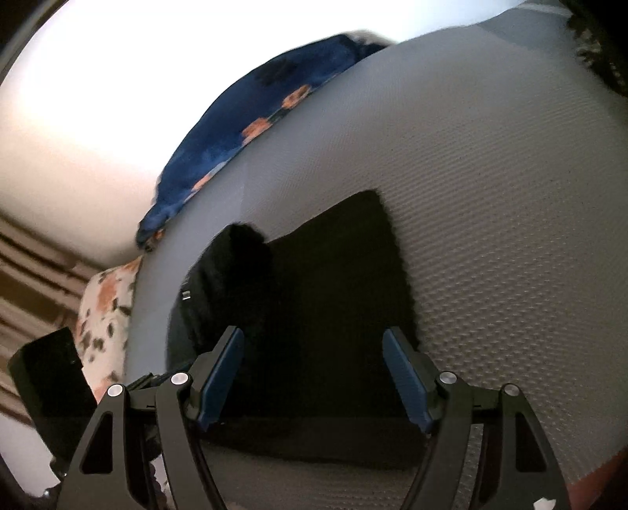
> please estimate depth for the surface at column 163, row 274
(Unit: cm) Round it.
50
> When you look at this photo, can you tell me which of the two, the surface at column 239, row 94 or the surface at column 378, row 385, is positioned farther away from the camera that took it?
surface at column 239, row 94
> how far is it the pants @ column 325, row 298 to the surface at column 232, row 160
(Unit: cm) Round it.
40
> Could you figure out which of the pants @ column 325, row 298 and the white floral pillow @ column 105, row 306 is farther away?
white floral pillow
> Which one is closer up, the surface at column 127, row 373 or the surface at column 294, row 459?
surface at column 294, row 459
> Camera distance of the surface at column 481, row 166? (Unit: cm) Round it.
14
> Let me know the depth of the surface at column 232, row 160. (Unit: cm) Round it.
45
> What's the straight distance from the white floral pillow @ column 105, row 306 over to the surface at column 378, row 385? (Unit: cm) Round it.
95
